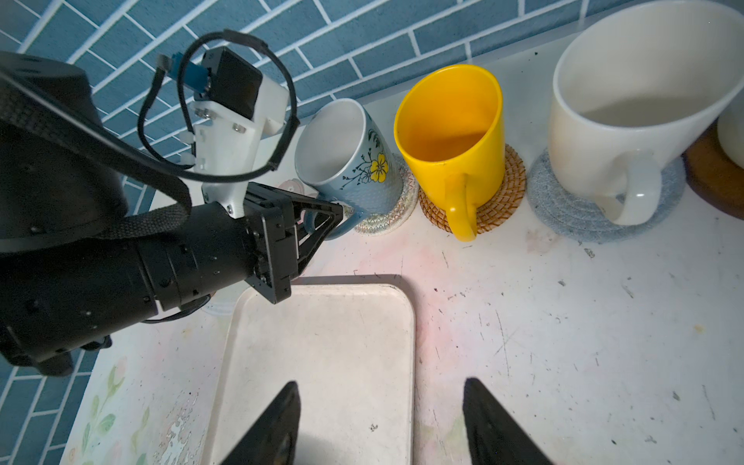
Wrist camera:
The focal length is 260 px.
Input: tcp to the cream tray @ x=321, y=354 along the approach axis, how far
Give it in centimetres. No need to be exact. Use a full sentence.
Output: To be level with the cream tray, the gripper must still advance 16 centimeters.
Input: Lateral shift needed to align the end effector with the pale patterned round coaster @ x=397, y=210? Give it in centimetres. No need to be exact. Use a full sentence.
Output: Measured sideways from the fingers, the position of the pale patterned round coaster is 3 centimeters to the right.
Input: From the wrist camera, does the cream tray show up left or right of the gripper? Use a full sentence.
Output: Relative to the gripper, the cream tray is on the left.
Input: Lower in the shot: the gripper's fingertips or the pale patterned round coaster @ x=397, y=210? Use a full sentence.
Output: In the shot, the gripper's fingertips appear lower than the pale patterned round coaster @ x=397, y=210.
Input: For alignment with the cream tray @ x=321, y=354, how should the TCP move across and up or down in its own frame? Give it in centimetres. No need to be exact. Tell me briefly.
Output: Shift 6 centimeters to the left and 16 centimeters down.
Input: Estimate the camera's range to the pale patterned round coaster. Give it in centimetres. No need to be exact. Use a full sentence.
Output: From the viewpoint of this photo, the pale patterned round coaster is 31 centimeters away.
